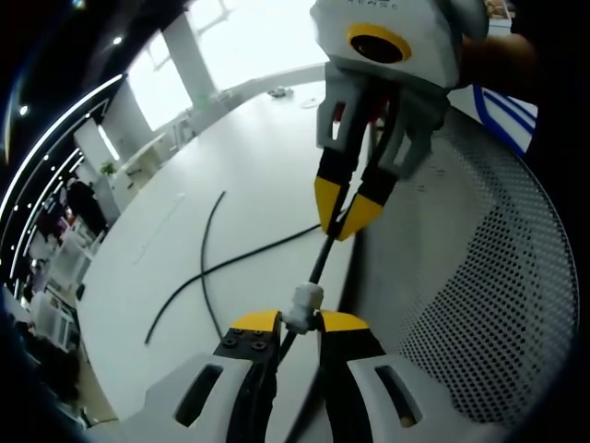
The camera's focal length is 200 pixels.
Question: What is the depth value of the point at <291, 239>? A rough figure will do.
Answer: 0.35 m

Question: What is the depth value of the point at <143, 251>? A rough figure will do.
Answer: 0.46 m

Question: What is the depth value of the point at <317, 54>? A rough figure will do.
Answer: 1.59 m

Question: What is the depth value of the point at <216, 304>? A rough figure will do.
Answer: 0.30 m

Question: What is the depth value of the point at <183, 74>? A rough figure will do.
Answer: 1.93 m

